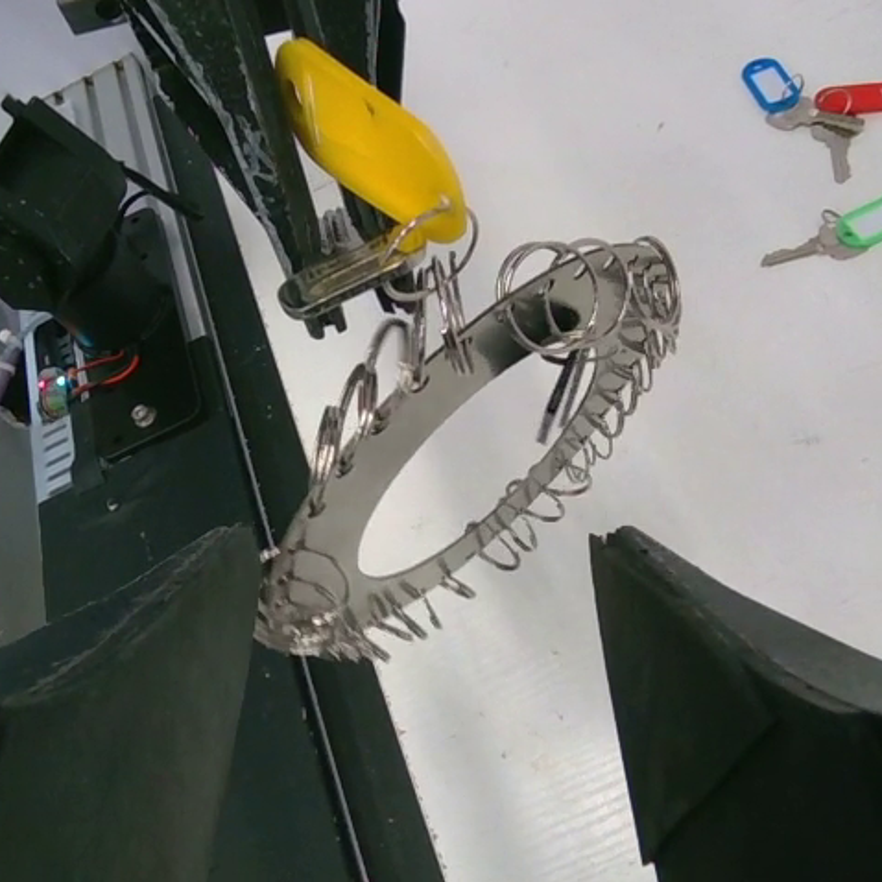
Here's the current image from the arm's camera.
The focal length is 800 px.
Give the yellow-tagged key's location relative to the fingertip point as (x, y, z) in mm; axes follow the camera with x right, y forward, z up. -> (-9, -18, 69)
